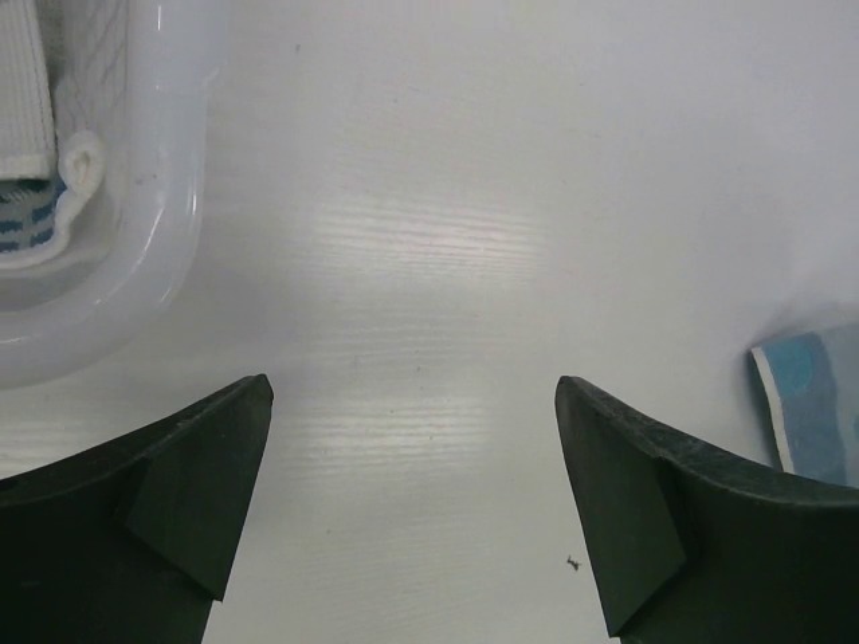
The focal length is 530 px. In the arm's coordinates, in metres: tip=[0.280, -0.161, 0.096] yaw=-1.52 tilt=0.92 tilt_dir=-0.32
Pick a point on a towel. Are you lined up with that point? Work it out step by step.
Towel: at (810, 369)
Spot straight below the gripper: (330, 357)
Offset right in the picture ≈ 0.323 m
Offset up in the picture ≈ -0.023 m
Picture right, in the arm's axes = (cos(yaw), sin(yaw)) = (cos(-1.52), sin(-1.52)) = (0.051, -0.999)
Picture up, in the arm's axes = (-sin(yaw), cos(yaw)) = (0.999, 0.051)
Move = offset right · picture right + offset up · picture up = 0.323 · (0.051, -0.999) + (-0.023) · (0.999, 0.051) = (-0.007, -0.324) m
Goal = tip + move = (0.280, -0.161) + (-0.007, -0.324) = (0.273, -0.485) m
Distance to move = √((-0.007)² + (-0.324)²) = 0.324 m
Lined up (within 0.02 m)? 0.324 ≥ 0.02, so no
